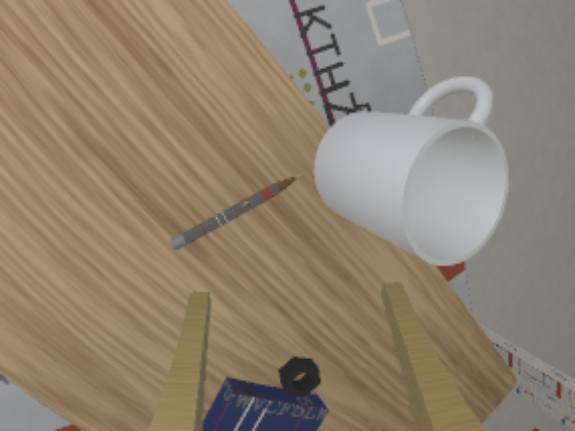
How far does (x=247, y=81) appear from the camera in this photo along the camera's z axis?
0.800 ft

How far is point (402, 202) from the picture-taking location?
19.0 cm

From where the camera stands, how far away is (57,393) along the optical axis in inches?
9.91

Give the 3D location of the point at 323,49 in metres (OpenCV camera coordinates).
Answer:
(0.023, -0.102, 0.256)

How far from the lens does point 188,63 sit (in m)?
0.229

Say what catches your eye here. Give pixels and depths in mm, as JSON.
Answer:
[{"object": "box", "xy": [263, 417], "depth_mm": 287}, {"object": "nut", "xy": [303, 381], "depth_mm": 311}, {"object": "pencil", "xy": [231, 214], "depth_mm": 254}, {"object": "mug", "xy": [442, 184], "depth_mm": 261}]

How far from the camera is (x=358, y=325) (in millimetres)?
321

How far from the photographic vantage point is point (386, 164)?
203 mm

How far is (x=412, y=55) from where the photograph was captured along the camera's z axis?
0.920 ft

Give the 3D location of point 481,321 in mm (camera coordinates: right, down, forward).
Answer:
(857, 496, 1811)

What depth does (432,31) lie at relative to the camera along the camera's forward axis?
1348mm
